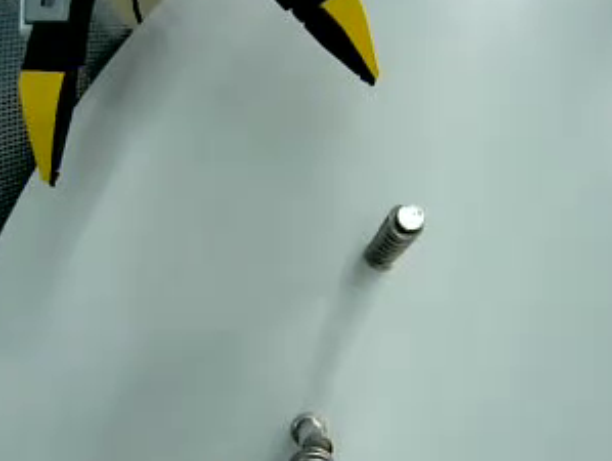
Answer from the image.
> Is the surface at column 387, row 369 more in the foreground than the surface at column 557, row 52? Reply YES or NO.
YES
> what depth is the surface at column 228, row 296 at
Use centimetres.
around 21.7 cm
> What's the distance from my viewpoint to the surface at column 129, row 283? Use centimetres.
around 21.5 cm
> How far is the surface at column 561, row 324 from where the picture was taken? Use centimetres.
around 22.3 cm
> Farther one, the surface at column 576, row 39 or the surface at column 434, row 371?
the surface at column 576, row 39
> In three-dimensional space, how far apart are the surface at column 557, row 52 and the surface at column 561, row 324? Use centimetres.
around 22.6 cm
